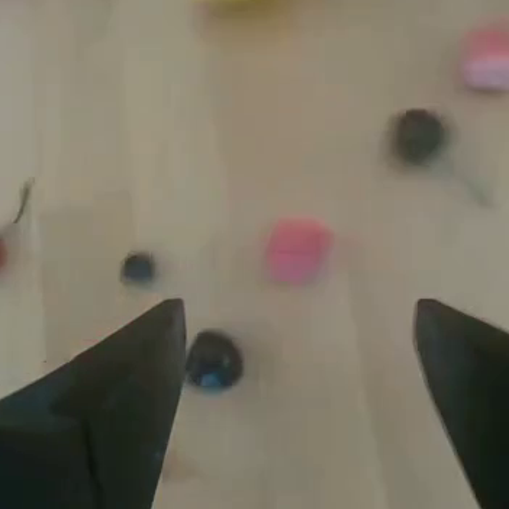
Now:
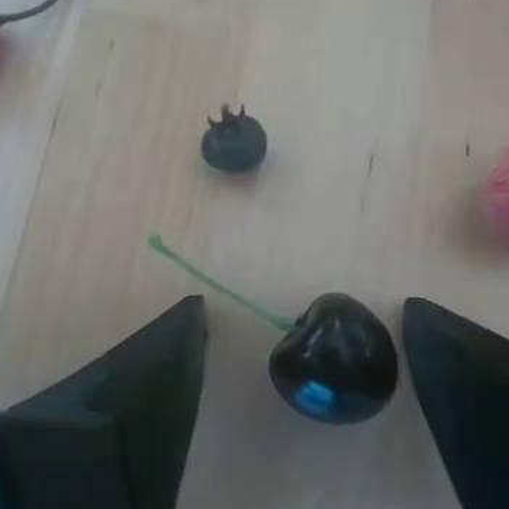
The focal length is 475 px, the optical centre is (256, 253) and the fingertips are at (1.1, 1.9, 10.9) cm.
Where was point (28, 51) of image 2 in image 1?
[16, 249]
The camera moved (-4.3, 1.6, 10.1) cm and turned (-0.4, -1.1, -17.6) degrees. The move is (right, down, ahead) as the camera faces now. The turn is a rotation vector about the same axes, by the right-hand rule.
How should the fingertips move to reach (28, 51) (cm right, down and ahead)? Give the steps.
In image 1: (16, 249)
Lens distortion: small
With the camera's turn undone = (16, 249) rotated by (0.4, 1.1, 17.6) degrees = (40, 175)
Disparity in y = 175 - 51 = 124 px
Pixels from centre = 175 - 253 = -78 px
Depth = (focal length * move down - pixels from centre * move ahead) / disparity = (475 * 1.6 - (-78) * 10.1) / 124 = (760 - (-787.8)) / 124 = 1547.8 / 124 = 12.5 cm
Right of the camera = (x - centre x) * depth / focal length = (28 - 256) * 12.5 / 475 = -6.0 cm
Down from the camera = (y - centre y) * depth / focal length = (51 - 253) * 12.5 / 475 = -5.3 cm
From the fingertips = (right, down, depth) - fingertips = (-6.0, -5.3, 12.5) - (1.1, 1.9, 10.9) = (-7.1, -7.2, 1.6) cm
Between the fingers? no
